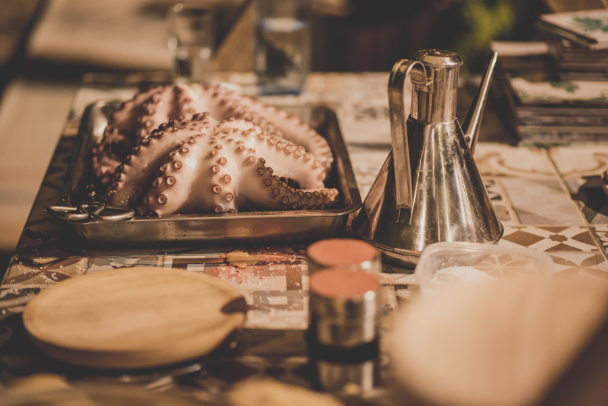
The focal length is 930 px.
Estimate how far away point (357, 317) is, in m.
0.751
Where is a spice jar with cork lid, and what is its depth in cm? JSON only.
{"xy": [344, 328], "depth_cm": 75.8}
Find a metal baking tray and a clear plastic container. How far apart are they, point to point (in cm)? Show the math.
Metal baking tray: pixel (209, 222), depth ≈ 95.3 cm
Clear plastic container: pixel (475, 264), depth ≈ 91.8 cm
Offset in the image plane ≈ 27.0 cm
Depth offset = 95.3 − 91.8 = 3.5 cm
Distance = √(offset in the image plane² + depth offset²) = √(27.0² + 3.5²) = 27.2 cm
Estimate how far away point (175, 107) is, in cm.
110.4
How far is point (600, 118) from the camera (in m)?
1.262
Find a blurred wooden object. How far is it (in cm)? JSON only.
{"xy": [134, 317], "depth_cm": 83.0}
